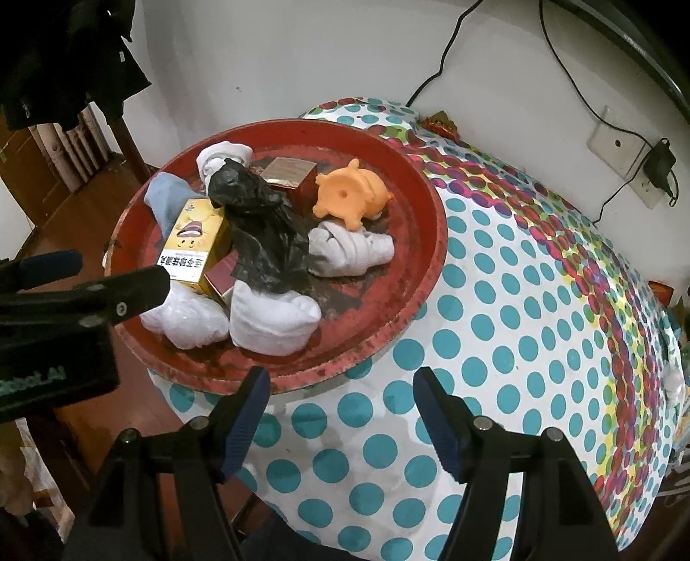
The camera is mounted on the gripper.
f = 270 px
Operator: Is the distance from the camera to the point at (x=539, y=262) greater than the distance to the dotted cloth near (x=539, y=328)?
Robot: yes
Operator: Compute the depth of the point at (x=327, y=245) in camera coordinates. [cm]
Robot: about 19.8 cm
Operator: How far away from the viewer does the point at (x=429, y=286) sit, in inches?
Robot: about 6.9 in
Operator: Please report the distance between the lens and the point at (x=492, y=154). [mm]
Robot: about 343 mm
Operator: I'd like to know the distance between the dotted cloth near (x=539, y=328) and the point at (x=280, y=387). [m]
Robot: about 0.237 m
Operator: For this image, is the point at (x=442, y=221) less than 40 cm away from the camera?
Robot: yes
